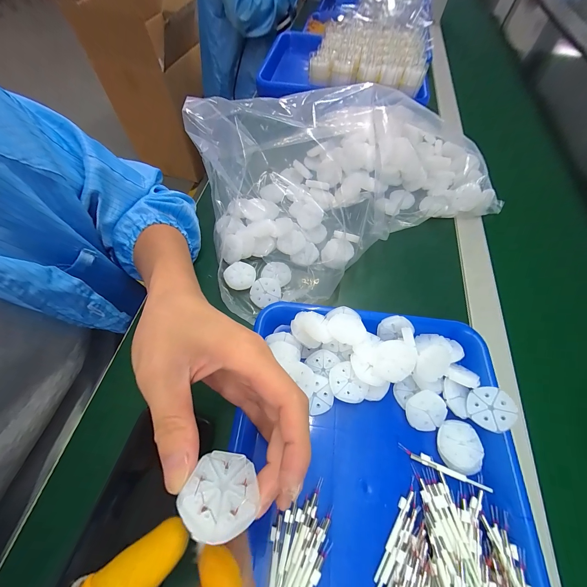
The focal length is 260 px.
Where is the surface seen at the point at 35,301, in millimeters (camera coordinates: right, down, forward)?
(-204, 6, 210)

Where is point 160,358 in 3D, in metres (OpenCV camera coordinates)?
(-0.080, 0.039, 0.159)

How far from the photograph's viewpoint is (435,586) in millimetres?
204

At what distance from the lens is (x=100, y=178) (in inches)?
10.61

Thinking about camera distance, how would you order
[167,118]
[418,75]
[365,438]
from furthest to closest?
[167,118], [418,75], [365,438]

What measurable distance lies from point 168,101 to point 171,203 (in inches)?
44.18

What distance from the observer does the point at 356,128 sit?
42.2 centimetres

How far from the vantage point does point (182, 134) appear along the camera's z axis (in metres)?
1.194

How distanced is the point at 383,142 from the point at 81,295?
1.405 feet

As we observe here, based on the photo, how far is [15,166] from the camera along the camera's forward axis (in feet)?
0.651

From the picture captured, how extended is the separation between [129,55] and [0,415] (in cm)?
133.5

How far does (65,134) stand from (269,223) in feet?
0.756

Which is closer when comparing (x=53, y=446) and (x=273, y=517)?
(x=273, y=517)

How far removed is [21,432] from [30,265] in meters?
0.171

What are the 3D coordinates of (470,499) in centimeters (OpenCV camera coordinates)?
(15.4, 18.0, 23.1)

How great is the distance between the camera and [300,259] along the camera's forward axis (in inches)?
14.07

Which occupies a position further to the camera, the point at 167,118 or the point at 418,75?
the point at 167,118

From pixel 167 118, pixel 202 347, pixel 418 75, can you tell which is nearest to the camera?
pixel 202 347

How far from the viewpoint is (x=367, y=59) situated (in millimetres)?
475

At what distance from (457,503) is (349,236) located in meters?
0.295

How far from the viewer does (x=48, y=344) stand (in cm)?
26.3

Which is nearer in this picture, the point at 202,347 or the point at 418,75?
the point at 202,347

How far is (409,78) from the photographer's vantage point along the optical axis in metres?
0.475
